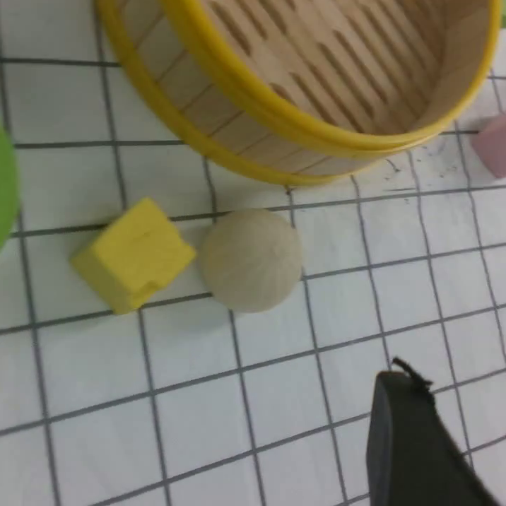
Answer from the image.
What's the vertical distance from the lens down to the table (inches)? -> 11.1 in
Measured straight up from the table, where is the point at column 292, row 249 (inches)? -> 1.4 in
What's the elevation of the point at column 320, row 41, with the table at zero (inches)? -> 1.1 in
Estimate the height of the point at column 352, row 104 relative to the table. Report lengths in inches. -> 1.1 in
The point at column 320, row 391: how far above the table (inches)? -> 0.0 in
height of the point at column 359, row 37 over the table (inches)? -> 1.0 in
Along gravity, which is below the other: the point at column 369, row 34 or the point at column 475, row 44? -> The point at column 369, row 34
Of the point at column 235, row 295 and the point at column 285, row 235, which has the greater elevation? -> The point at column 285, row 235
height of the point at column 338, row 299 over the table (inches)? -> 0.0 in
